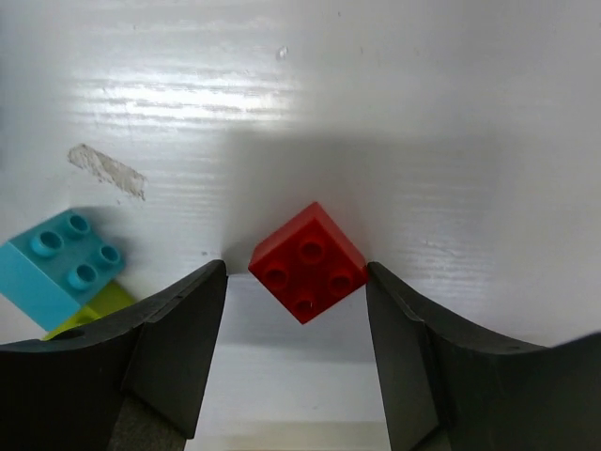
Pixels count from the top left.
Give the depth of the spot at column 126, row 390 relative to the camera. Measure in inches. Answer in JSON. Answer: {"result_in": 2.7}
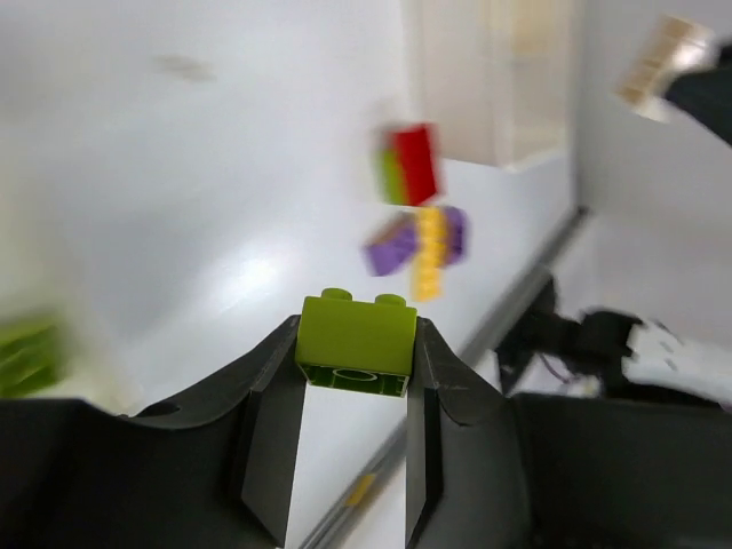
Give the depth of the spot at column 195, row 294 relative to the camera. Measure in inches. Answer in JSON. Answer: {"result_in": 11.4}
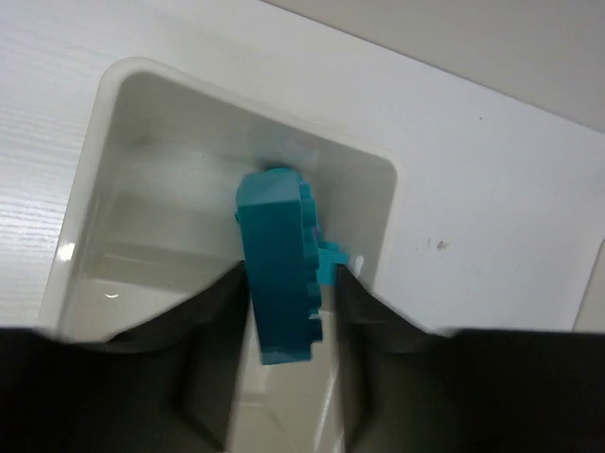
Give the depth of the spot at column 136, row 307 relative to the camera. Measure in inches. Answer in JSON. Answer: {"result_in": 9.0}
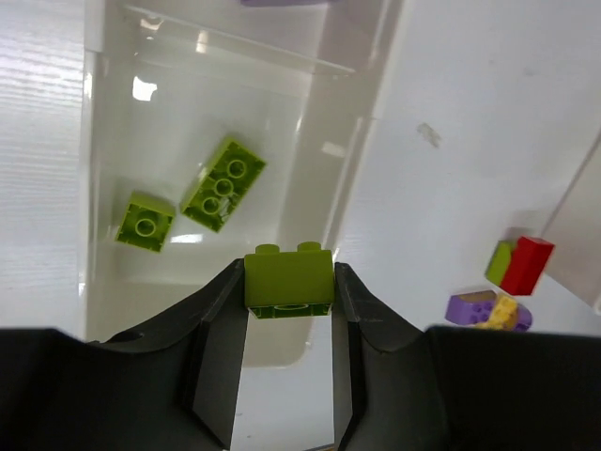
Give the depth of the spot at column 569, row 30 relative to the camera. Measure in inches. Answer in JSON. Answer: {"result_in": 13.4}
